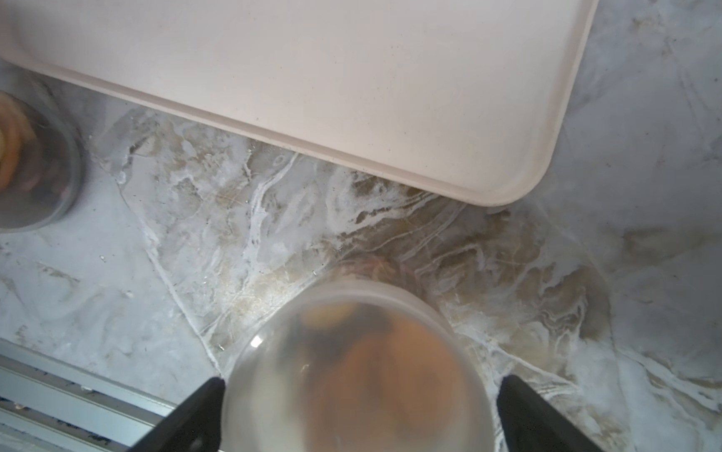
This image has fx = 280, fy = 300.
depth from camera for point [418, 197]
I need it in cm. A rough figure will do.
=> 18 centimeters
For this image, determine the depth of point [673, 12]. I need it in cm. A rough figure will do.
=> 16 centimeters
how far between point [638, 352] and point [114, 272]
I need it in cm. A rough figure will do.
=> 35 centimeters
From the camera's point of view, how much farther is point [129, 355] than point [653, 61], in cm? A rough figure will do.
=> 4 centimeters
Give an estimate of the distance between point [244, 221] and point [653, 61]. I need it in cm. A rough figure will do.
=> 27 centimeters
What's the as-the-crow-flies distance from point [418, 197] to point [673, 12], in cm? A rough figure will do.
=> 18 centimeters
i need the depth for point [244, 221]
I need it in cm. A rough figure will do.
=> 19 centimeters
